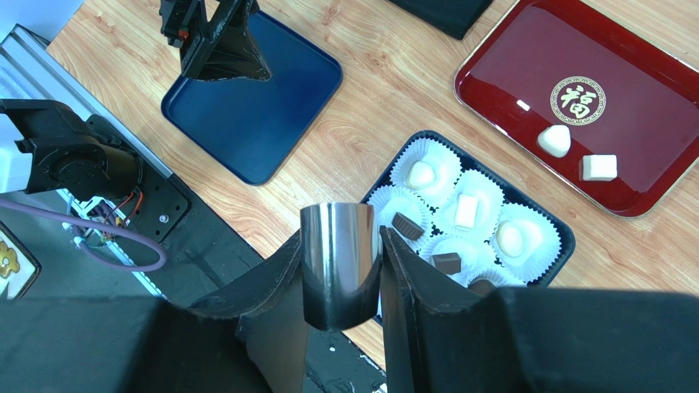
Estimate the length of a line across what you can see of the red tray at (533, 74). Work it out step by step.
Real size ~ 24.2 cm
Edge pixels: (497, 25), (689, 169)
Apparent size = sqrt((689 - 497)**2 + (169 - 25)**2) = 240 px
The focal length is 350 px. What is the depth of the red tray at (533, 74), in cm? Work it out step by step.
Distance = focal length * real size / apparent size = 350 * 24.2 / 240 = 35.3 cm
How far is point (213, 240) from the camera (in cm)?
43.4
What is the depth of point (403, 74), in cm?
42.0
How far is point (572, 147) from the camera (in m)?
0.376
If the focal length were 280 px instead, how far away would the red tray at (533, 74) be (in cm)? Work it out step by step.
Distance = focal length * real size / apparent size = 280 * 24.2 / 240 = 28.2 cm
